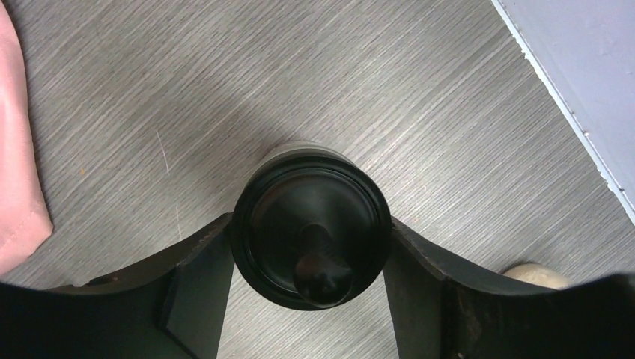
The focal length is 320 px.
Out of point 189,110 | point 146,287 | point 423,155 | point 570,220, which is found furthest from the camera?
point 570,220

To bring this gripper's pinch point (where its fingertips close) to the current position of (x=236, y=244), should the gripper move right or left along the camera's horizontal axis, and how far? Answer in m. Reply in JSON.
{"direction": "left", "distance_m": 0.026}

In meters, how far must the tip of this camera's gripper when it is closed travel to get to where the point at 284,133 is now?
0.091

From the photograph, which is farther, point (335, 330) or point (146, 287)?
point (335, 330)

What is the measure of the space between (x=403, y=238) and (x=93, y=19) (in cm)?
22.4

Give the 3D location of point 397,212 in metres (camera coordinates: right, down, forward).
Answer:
(0.062, 0.021, 0.239)

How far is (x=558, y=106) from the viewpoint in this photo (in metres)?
0.238

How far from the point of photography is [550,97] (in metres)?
0.236

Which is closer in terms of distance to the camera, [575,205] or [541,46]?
[541,46]

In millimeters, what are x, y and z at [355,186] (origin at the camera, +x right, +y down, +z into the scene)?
(15, 1, 120)

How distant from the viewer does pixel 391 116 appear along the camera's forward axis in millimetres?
227

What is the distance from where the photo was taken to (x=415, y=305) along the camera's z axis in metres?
0.097

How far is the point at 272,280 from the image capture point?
0.398ft

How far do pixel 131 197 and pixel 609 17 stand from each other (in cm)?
32.7

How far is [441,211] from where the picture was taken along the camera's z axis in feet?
0.793

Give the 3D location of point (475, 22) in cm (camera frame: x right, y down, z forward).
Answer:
(11.2, -11.1, 22.2)

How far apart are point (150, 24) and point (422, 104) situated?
0.187 m

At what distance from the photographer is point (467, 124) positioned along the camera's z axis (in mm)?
233

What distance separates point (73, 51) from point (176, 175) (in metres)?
0.098

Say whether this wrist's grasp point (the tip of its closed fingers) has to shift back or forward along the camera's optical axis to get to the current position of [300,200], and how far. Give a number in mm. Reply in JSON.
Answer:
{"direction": "back", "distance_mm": 34}

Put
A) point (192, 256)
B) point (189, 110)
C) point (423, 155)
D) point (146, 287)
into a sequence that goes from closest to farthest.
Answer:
point (146, 287)
point (192, 256)
point (189, 110)
point (423, 155)

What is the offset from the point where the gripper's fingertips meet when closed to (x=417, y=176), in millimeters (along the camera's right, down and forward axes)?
(79, -23, 86)

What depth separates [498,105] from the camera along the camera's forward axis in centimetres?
23.3

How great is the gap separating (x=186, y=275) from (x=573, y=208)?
0.953 feet

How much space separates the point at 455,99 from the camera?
0.229m

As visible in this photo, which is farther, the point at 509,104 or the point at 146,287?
the point at 509,104
